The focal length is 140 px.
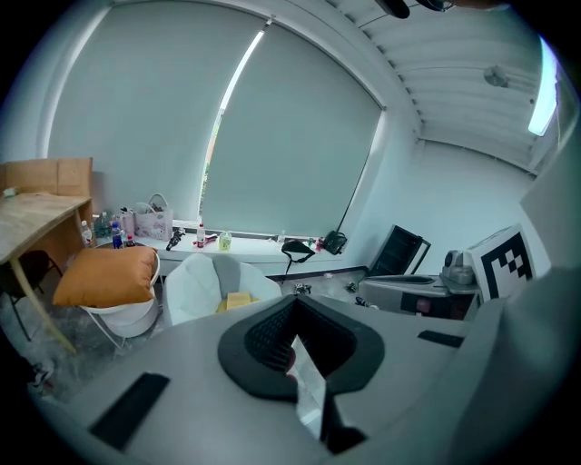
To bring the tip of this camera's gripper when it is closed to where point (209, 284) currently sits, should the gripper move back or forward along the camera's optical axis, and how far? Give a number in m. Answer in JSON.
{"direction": "forward", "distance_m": 0.629}

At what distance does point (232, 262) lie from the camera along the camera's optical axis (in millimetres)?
1003

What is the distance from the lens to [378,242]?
2.396 m

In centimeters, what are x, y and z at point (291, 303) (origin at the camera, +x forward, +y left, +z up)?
(9.4, 0.0, -5.5)

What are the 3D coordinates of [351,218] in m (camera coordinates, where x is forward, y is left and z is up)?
(1.858, -0.848, 0.168)

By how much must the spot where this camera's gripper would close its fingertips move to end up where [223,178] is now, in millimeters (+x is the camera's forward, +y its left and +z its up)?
(895, 561, 473)

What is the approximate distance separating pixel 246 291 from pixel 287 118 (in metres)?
1.495

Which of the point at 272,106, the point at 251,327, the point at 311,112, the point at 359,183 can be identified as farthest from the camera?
the point at 359,183

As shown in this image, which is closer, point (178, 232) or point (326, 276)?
point (178, 232)

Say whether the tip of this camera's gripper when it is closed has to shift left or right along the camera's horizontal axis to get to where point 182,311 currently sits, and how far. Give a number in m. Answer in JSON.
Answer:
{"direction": "left", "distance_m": 0.501}

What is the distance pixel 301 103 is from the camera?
0.992 m

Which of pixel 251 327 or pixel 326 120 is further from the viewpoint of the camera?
pixel 326 120

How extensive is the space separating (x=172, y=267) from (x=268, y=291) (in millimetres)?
826

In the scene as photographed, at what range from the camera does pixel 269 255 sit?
1.299 metres

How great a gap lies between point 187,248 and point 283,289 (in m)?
1.040

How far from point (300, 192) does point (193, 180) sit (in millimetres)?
1002

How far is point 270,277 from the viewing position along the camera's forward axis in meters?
1.448

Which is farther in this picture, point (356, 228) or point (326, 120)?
point (356, 228)

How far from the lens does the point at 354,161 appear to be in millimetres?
1573

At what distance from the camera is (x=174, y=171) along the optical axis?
0.843 m

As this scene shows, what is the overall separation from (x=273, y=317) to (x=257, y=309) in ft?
0.041

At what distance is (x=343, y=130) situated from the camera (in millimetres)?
1308

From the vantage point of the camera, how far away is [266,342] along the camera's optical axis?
0.227ft

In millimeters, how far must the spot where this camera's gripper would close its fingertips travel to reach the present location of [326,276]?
1958

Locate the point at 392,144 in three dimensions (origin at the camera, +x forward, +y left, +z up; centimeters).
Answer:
(146.1, -138.5, 118.0)

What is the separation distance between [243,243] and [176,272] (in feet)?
2.502

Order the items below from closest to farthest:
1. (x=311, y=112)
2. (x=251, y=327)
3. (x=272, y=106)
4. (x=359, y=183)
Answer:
(x=251, y=327) → (x=272, y=106) → (x=311, y=112) → (x=359, y=183)
